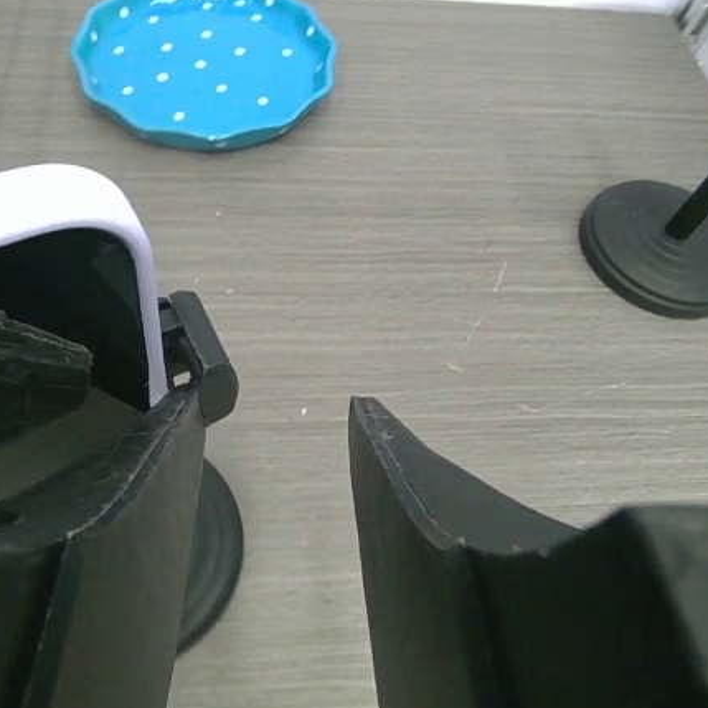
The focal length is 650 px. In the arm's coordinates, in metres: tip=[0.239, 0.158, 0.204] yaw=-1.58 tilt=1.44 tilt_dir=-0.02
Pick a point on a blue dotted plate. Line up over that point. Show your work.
Blue dotted plate: at (207, 63)
Where the gripper would land: (265, 585)
Gap right in the image ~ -0.052 m
Gap up in the image ~ 0.378 m
Image right, in the arm's axes = (cos(yaw), sin(yaw)) = (cos(-1.58), sin(-1.58)) = (-0.009, -1.000)
Image up, in the arm's axes = (-sin(yaw), cos(yaw)) = (1.000, -0.009)
Move = gap right * image right + gap up * image up = -0.052 * (-0.009, -1.000) + 0.378 * (1.000, -0.009) = (0.378, 0.049) m
New position = tip + move = (0.239, 0.158) + (0.378, 0.049) = (0.617, 0.207) m
Distance to move = sqrt(0.378**2 + 0.049**2) = 0.381 m
Lined up before the move (within 0.02 m)? 0.381 >= 0.02, so no
